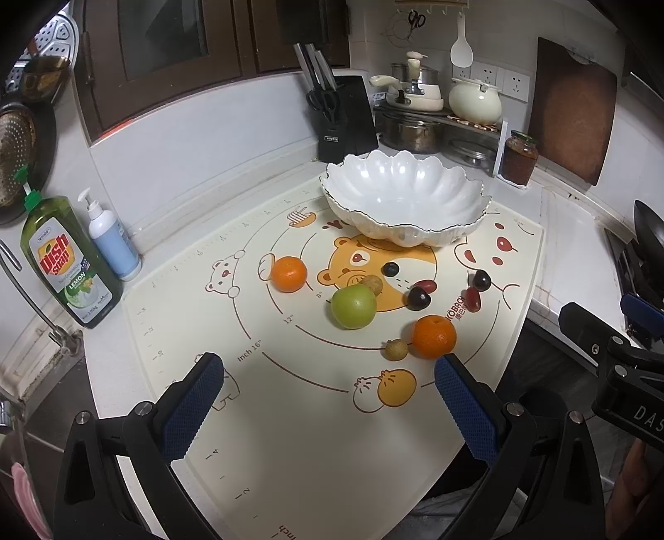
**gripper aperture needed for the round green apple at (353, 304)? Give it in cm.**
4.7

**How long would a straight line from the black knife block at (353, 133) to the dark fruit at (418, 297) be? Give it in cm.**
47.1

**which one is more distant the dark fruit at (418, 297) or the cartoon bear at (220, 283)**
cartoon bear

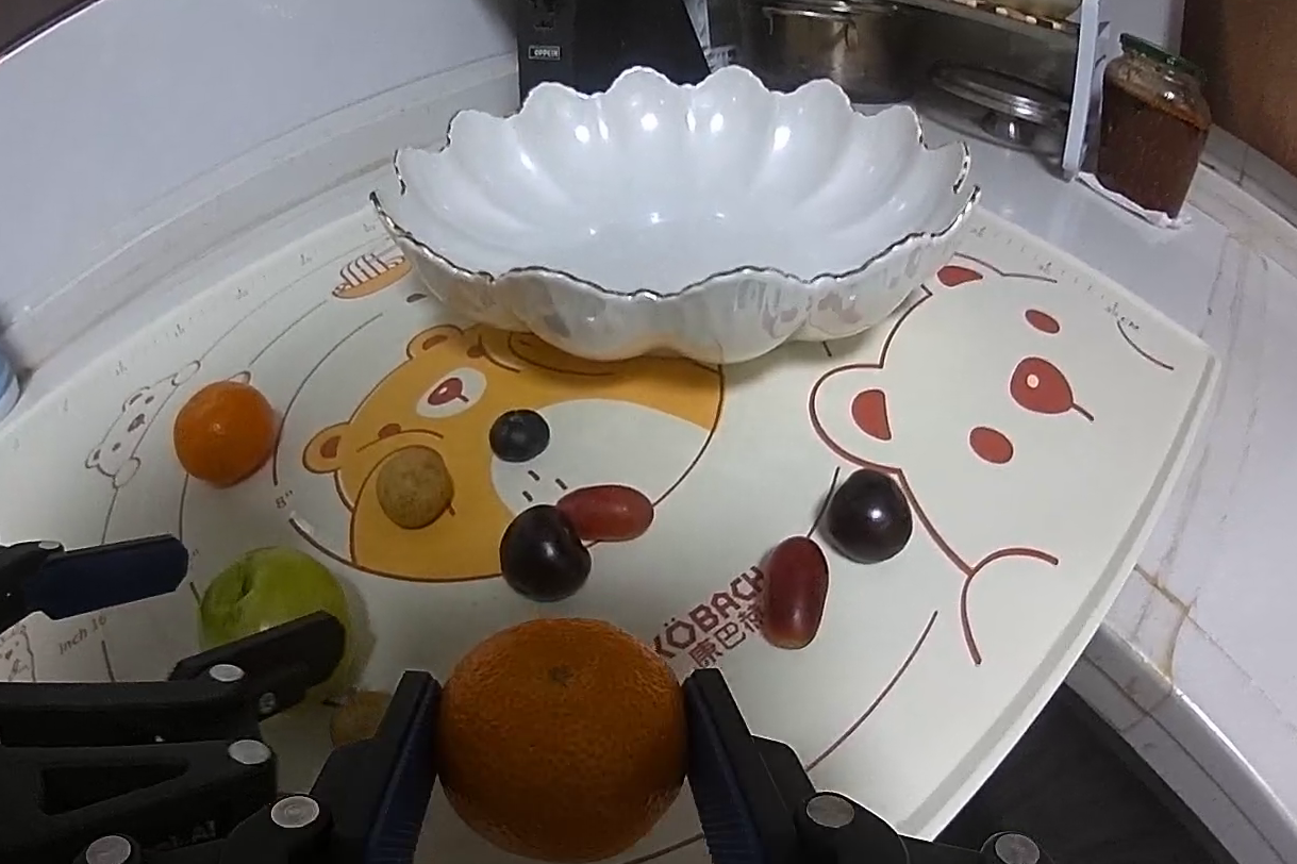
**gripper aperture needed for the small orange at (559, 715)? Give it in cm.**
4.2

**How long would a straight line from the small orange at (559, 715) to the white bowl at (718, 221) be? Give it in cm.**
31.4

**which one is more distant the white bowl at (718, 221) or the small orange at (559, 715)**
white bowl

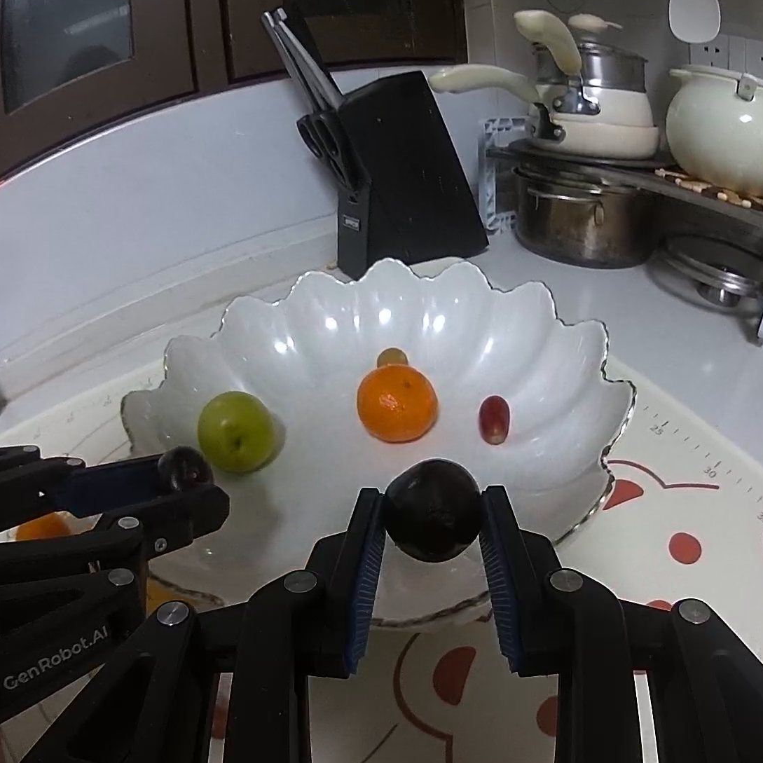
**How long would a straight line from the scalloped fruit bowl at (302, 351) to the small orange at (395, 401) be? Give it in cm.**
11.6

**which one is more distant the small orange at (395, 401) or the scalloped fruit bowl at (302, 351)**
scalloped fruit bowl

